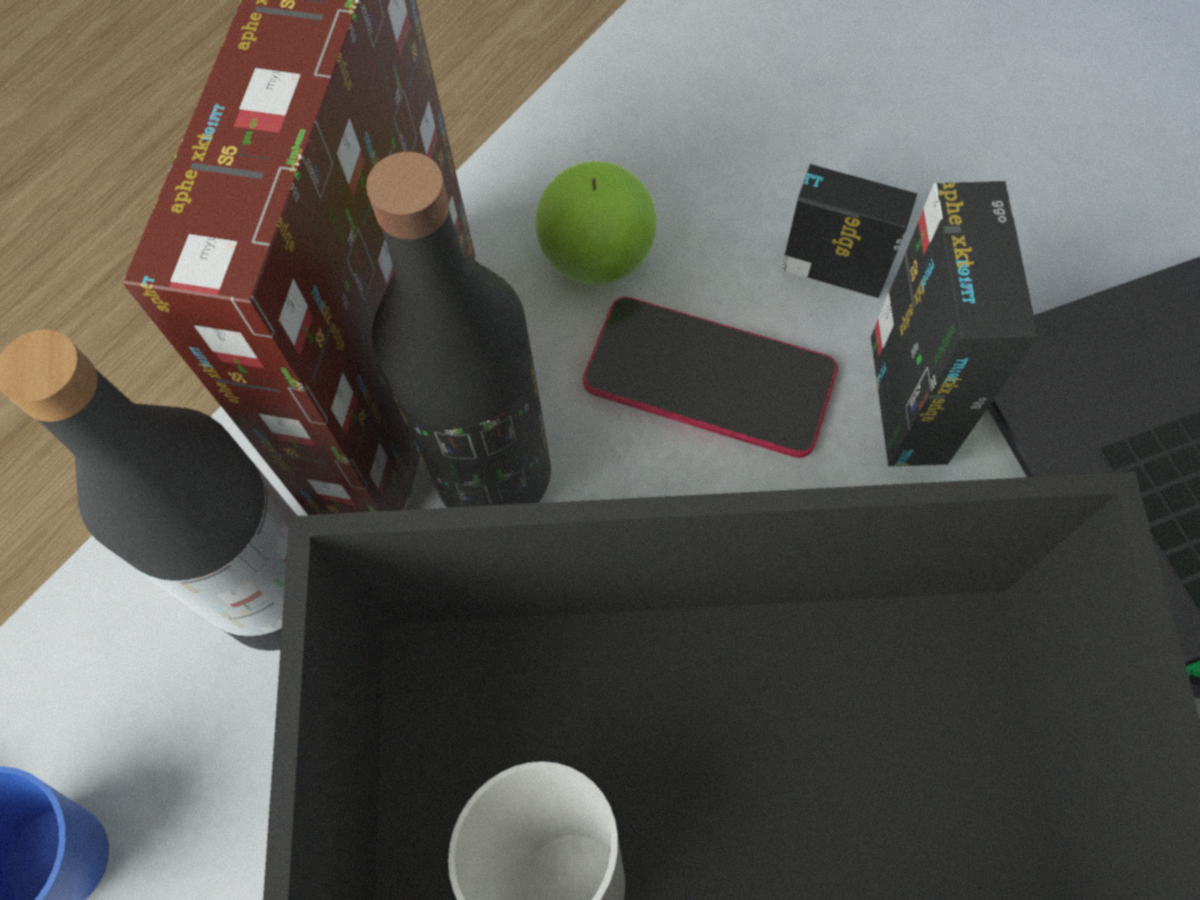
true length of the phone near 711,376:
15.7 cm
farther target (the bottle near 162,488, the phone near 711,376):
The phone
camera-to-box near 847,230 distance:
69.5 cm
